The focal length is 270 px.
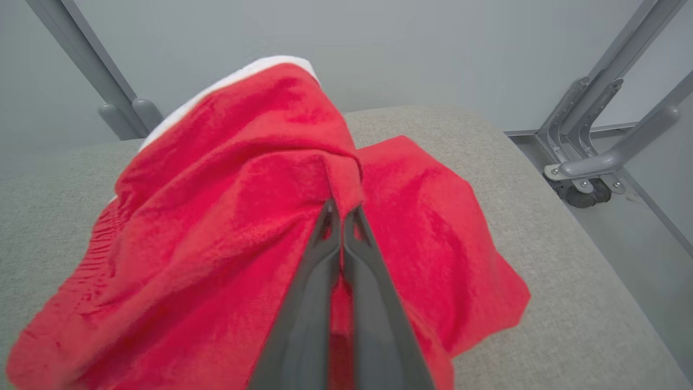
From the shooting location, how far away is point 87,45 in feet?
1.41

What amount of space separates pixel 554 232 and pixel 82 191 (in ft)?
1.38

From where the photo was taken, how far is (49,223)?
20.9 centimetres

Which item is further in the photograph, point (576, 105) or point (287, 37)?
point (576, 105)

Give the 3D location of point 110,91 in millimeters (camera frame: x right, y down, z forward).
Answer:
(-452, -195, 499)

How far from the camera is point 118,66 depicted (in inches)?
18.31

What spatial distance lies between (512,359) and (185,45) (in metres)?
0.61

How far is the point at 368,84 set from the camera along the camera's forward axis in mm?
590

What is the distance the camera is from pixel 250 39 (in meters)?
0.47

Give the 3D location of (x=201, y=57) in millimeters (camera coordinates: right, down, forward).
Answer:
(-263, -247, 482)

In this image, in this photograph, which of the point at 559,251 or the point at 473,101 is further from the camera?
the point at 473,101

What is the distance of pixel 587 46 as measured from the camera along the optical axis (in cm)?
59.4

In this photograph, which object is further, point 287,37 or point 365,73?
point 365,73

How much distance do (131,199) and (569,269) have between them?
304 mm

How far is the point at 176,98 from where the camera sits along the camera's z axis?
1.758 ft

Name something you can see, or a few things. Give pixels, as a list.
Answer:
- caster (584, 179)

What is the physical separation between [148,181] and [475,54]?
2.144 feet

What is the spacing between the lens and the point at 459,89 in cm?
64.3
